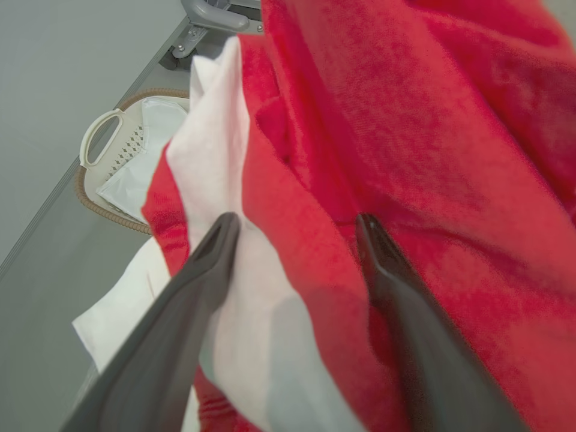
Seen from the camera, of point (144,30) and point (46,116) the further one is point (144,30).
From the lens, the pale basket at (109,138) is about 53 cm away.
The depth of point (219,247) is 8 cm.
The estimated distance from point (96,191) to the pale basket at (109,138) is 11 cm.
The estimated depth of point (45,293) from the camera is 53 cm.
